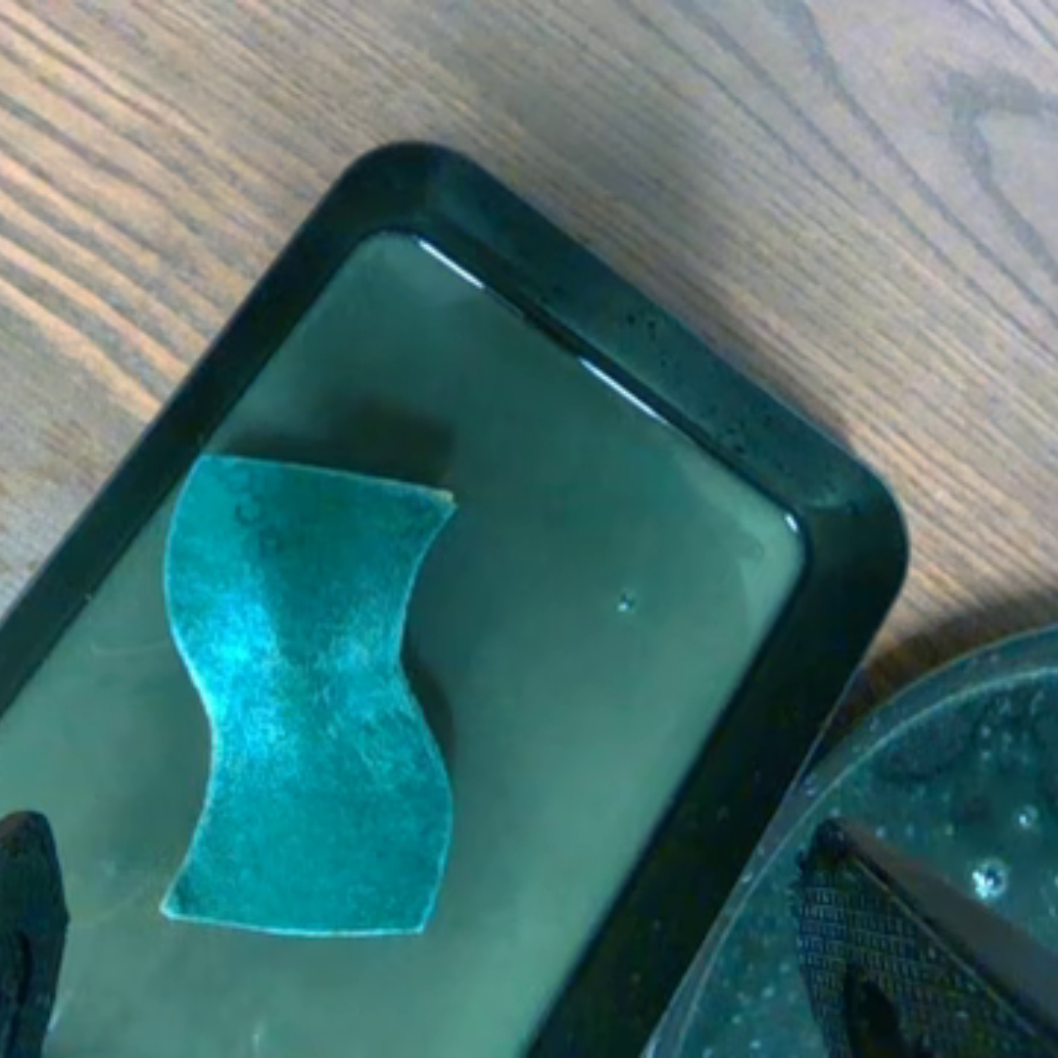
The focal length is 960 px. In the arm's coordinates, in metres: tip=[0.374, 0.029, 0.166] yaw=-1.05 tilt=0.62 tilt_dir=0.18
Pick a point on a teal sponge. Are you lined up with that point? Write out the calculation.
Teal sponge: at (312, 700)
Going straight down, the gripper lands at: (292, 737)
Error right in the picture ≈ 0.005 m
Error up in the picture ≈ 0.009 m
Picture right, in the arm's axes = (cos(yaw), sin(yaw)) = (cos(-1.05), sin(-1.05)) = (0.498, -0.867)
Picture up, in the arm's axes = (-sin(yaw), cos(yaw)) = (0.867, 0.498)
Move = error right × picture right + error up × picture up = 0.005 × (0.498, -0.867) + 0.009 × (0.867, 0.498) = (0.010, 0.000) m
New position = tip + move = (0.374, 0.029) + (0.010, 0.000) = (0.384, 0.029) m
Length of the move = √(0.010² + 0.000²) = 0.010 m
Lined up (within 0.02 m)? 0.010 < 0.02, so yes
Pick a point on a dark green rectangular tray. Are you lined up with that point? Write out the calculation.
Dark green rectangular tray: at (662, 559)
Going straight down, the gripper lands at: (292, 737)
Error right in the picture ≈ 0.113 m
Error up in the picture ≈ 0.050 m
Picture right, in the arm's axes = (cos(yaw), sin(yaw)) = (cos(-1.05), sin(-1.05)) = (0.498, -0.867)
Picture up, in the arm's axes = (-sin(yaw), cos(yaw)) = (0.867, 0.498)
Move = error right × picture right + error up × picture up = 0.113 × (0.498, -0.867) + 0.050 × (0.867, 0.498) = (0.100, -0.073) m
New position = tip + move = (0.374, 0.029) + (0.100, -0.073) = (0.474, -0.044) m
Length of the move = √(0.100² + (-0.073)²) = 0.124 m
Lined up (within 0.02 m)? 0.124 ≥ 0.02, so no
